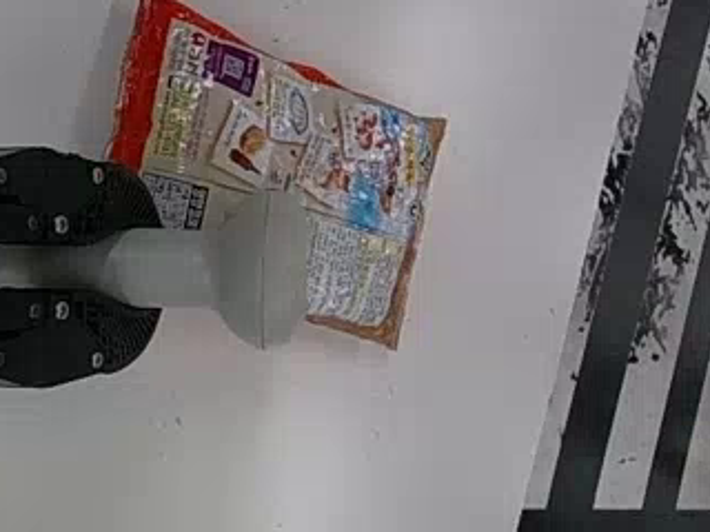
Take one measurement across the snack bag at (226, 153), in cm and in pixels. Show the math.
True span ≈ 20.6 cm
Edge pixels: (118, 105), (418, 238)
Span in pixels = √((418 − 118)² + (238 − 105)²) = 328 px
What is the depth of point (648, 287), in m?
2.021
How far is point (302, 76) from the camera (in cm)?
29.1
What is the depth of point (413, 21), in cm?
37.0
